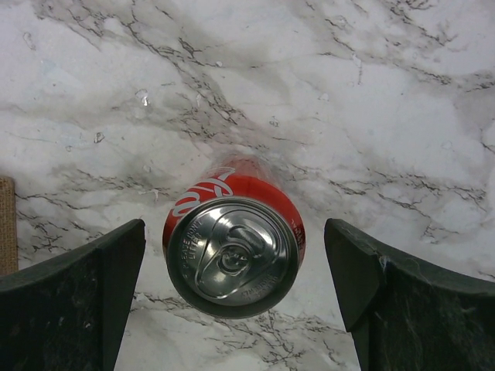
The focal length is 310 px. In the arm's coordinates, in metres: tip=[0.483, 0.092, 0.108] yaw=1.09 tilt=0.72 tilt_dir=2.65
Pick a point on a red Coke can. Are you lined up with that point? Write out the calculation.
Red Coke can: at (234, 239)
Spot straight below the gripper: (235, 224)
Offset right in the picture ~ 0.000 m
Offset up in the picture ~ 0.001 m
Picture right, in the arm's axes = (cos(yaw), sin(yaw)) = (cos(1.09), sin(1.09)) = (0.462, 0.887)
Picture up, in the arm's axes = (-sin(yaw), cos(yaw)) = (-0.887, 0.462)
Move = offset right * picture right + offset up * picture up = 0.000 * (0.462, 0.887) + 0.001 * (-0.887, 0.462) = (-0.001, 0.000) m
Target = tip + move = (0.483, 0.092) + (-0.001, 0.000) = (0.482, 0.092) m
Length of the move = sqrt((-0.001)**2 + 0.000**2) = 0.001 m
Lined up (within 0.02 m)? 0.001 < 0.02, so yes
